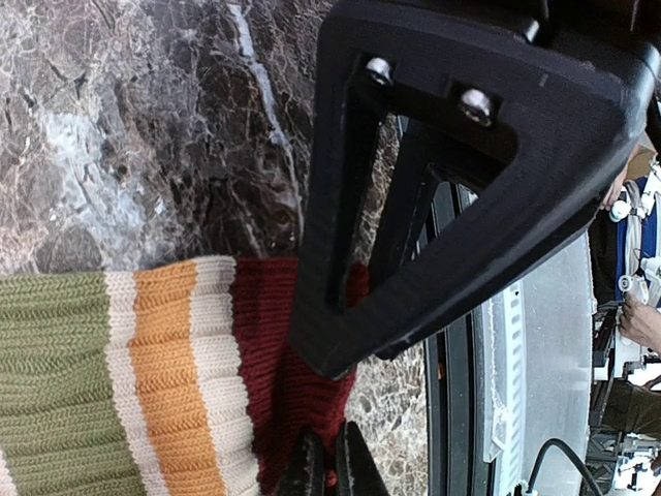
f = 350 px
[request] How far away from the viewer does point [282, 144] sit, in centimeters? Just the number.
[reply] 11.3
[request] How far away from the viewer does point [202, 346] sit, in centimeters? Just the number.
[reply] 8.2
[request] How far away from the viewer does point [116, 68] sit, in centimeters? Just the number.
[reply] 7.9
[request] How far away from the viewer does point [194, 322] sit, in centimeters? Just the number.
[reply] 8.1
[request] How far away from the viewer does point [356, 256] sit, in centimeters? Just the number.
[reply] 12.9
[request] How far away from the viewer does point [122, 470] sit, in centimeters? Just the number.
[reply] 6.3
